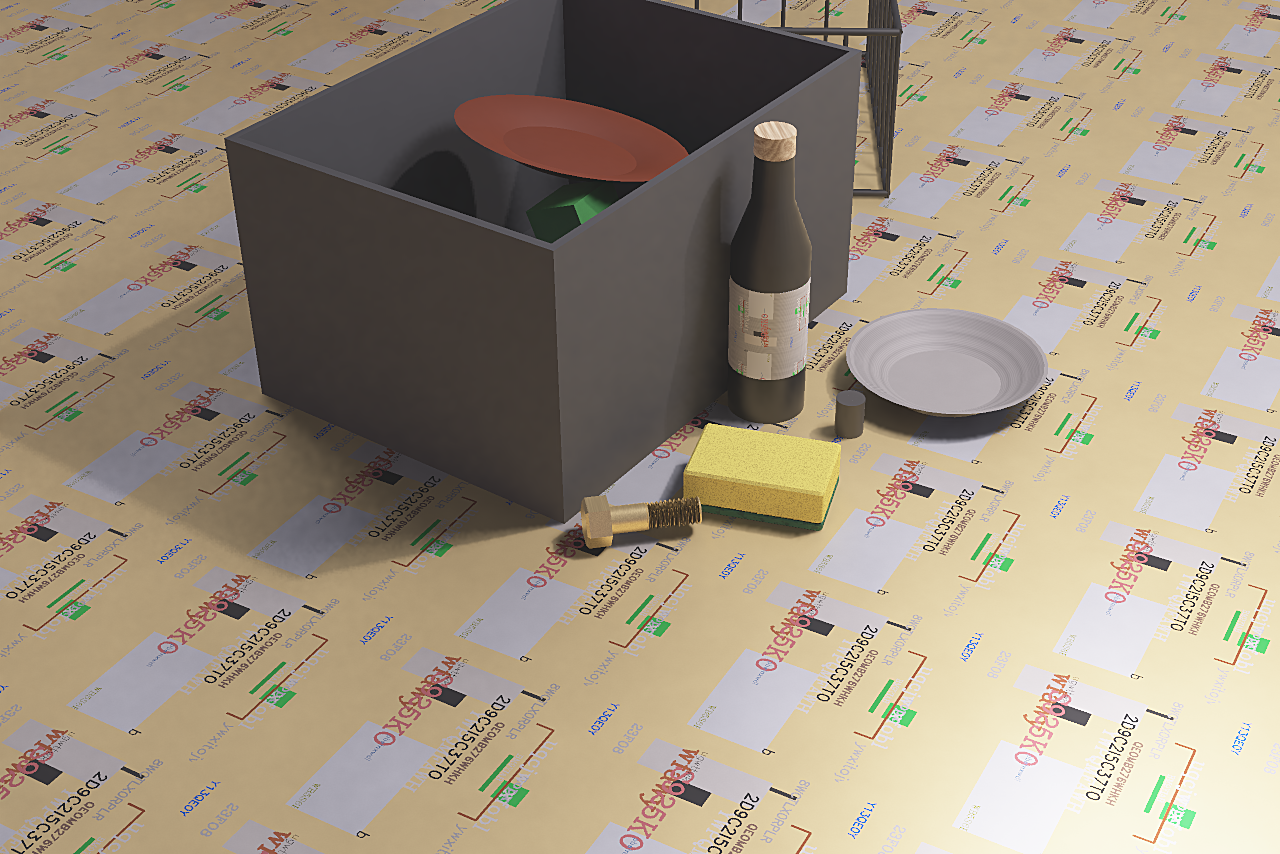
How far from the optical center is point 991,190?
1.73 m

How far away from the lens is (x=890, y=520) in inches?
51.12

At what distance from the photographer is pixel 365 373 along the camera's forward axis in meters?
1.35

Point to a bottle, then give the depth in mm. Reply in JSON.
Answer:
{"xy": [769, 288], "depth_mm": 1335}

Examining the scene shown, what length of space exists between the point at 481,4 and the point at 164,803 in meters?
1.28

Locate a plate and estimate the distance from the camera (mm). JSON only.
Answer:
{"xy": [947, 361], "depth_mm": 1466}

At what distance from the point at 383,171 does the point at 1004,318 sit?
0.53 meters

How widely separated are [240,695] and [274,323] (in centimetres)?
34.4

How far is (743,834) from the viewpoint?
3.450 feet

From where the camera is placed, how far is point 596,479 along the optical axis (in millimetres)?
1316

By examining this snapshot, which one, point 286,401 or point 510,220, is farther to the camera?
point 510,220

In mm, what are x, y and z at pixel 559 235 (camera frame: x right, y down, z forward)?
(-61, -146, 1392)

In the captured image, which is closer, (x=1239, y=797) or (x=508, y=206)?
(x=1239, y=797)

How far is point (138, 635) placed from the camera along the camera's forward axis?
1.20 m

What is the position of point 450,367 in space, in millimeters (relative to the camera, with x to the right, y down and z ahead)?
(-134, -42, 1291)

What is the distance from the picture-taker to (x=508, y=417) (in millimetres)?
1279

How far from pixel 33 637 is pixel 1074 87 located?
1222 millimetres

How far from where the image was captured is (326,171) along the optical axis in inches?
50.14

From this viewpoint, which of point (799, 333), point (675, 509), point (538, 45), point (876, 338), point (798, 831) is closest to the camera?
point (798, 831)
